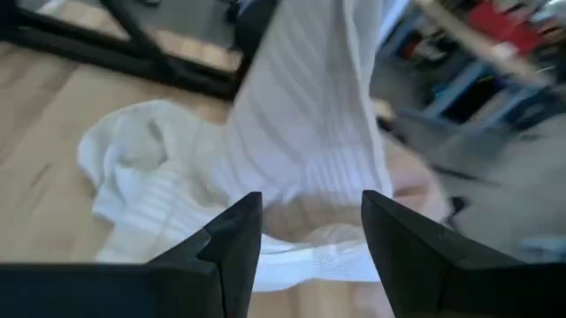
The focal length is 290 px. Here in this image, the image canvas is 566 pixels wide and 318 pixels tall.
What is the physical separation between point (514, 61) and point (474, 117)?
0.836m

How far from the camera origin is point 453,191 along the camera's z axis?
2114mm

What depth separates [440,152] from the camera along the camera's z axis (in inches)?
96.65

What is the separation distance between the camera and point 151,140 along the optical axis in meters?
0.344

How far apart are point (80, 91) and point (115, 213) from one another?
0.210 m

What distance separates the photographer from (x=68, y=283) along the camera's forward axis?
33 mm

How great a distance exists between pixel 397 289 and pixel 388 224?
1.8 cm

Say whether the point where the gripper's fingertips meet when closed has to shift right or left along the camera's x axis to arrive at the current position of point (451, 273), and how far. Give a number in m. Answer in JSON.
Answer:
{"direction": "right", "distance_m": 0.024}

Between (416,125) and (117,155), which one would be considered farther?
(416,125)

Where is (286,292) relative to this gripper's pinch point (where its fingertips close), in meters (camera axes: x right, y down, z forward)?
(-0.006, 0.129, 0.208)

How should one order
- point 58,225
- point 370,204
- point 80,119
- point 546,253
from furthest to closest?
point 546,253 > point 80,119 > point 58,225 > point 370,204

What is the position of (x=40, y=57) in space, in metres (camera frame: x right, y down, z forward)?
(-0.343, -0.145, 0.402)

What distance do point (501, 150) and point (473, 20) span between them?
4.652 ft

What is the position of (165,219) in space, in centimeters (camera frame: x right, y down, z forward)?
(-11.8, 6.0, 28.8)

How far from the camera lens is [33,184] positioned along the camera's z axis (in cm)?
28.6

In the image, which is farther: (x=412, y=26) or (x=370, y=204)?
(x=412, y=26)

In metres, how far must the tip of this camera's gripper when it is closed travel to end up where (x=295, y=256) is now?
0.134

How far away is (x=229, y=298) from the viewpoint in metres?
0.072

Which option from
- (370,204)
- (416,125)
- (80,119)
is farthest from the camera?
(416,125)

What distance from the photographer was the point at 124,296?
34 millimetres

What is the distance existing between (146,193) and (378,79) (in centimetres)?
307.8

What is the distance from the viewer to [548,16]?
2.536 m

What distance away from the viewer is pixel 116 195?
29.4cm

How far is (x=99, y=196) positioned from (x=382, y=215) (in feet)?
0.989

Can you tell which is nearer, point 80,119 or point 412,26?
point 80,119

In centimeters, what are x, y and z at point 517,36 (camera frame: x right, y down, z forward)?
(197.3, -103.7, 238.4)

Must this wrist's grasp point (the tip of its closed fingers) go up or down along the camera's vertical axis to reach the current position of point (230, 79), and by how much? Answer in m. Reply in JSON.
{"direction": "up", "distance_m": 0.163}
